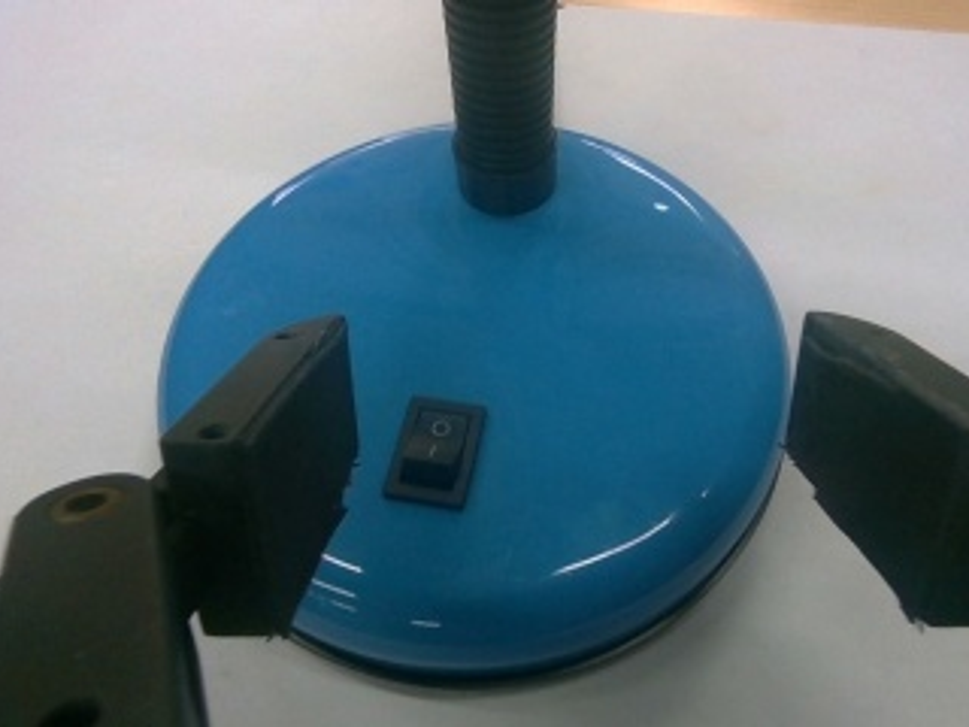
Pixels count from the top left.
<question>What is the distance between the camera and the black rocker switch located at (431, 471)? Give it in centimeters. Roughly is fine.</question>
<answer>~12 centimeters</answer>
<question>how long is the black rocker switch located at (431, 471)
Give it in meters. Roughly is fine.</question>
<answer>~0.02 meters</answer>
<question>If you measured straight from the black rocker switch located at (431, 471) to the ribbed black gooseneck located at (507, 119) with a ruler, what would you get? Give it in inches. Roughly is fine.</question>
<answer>~3 inches</answer>
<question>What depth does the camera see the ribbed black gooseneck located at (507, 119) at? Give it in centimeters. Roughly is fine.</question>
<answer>~14 centimeters</answer>
